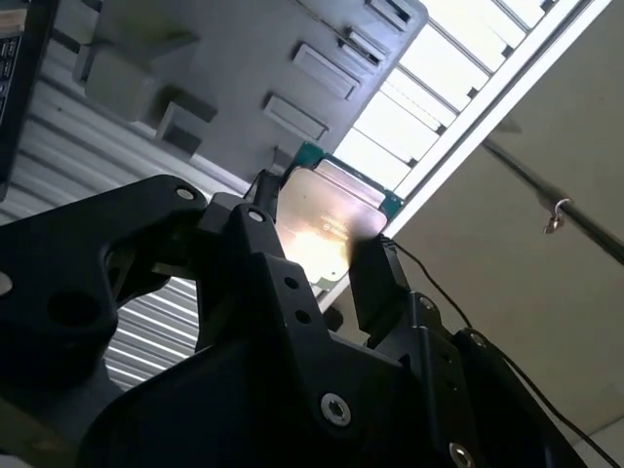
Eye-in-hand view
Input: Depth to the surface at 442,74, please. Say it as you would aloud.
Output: Three hundred thirty-two millimetres.
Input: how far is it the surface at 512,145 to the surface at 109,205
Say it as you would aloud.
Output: One thousand three hundred forty-nine millimetres.
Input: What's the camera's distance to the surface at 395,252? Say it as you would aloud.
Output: One hundred forty-seven millimetres.
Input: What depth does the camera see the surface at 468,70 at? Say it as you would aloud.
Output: Three hundred thirty millimetres.
